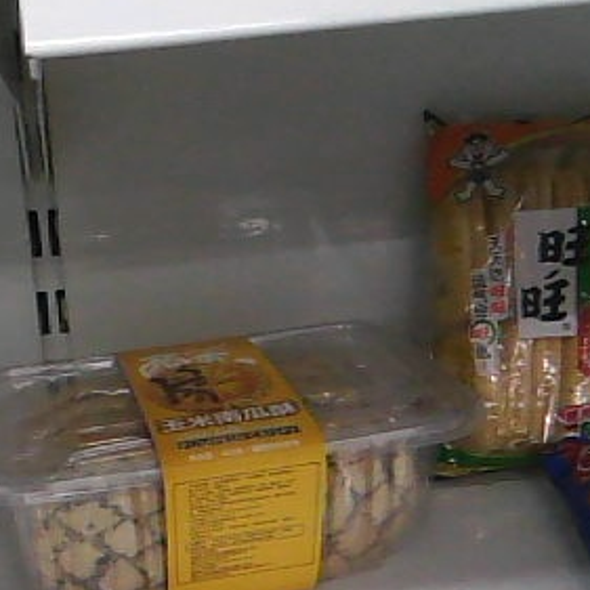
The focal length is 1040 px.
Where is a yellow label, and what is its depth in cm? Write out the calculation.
Pixel: (238, 439)
Edges: (165, 481), (323, 449)
Size in pixels = sqrt((323 - 165)**2 + (481 - 449)**2) = 161 px
Physical size ~ 7.2 cm
Depth = focal length * physical size / size in pixels = 1040 * 7.2 / 161 = 46.5 cm
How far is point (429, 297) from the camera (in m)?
0.623
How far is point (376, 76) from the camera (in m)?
0.597
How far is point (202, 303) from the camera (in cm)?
64.5
